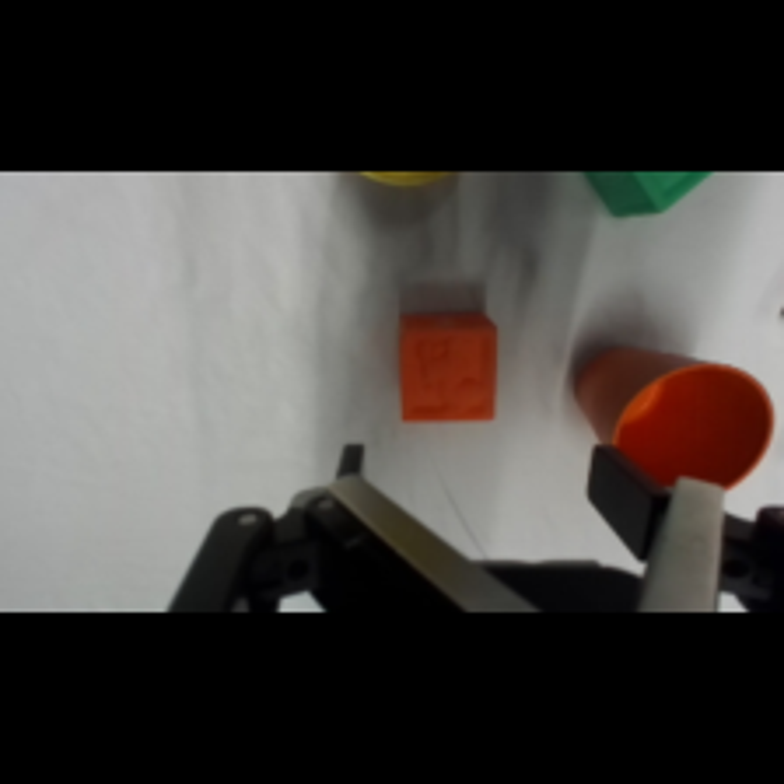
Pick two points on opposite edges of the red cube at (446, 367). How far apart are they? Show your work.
Real size ≈ 5.4 cm
Edge pixels: (400, 367), (495, 367)
Size in pixels = 495 − 400 = 95 px
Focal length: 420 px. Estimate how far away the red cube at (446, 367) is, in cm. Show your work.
Depth = focal length × real size ÷ size in pixels = 420 × 5.4 ÷ 95 = 23.9 cm
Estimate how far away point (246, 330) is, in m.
0.29
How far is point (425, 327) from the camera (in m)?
0.25
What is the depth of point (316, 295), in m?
0.28
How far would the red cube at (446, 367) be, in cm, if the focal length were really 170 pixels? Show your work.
Depth = focal length × real size ÷ size in pixels = 170 × 5.4 ÷ 95 = 9.7 cm
